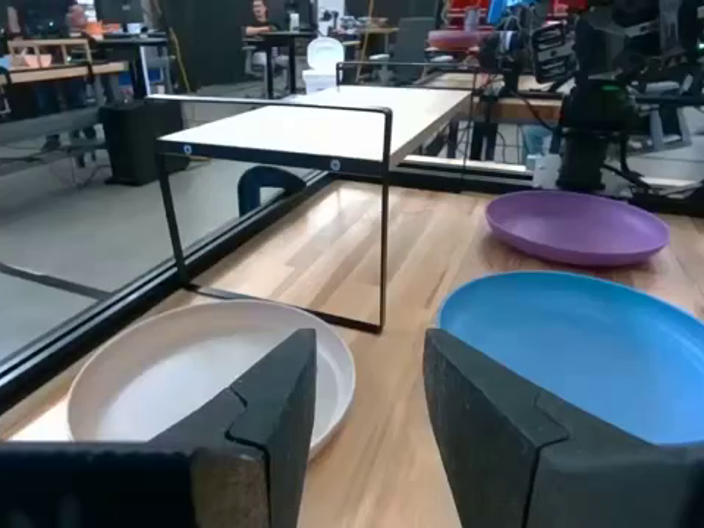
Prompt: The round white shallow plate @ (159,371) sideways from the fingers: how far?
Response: left by 139 millimeters

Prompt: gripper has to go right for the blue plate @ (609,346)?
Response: yes

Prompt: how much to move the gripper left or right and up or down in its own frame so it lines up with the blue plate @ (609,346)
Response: right by 201 millimeters, then down by 125 millimeters

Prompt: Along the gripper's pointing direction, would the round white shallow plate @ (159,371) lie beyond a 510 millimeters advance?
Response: no

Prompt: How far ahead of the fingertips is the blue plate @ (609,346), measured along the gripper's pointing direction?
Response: 223 millimeters

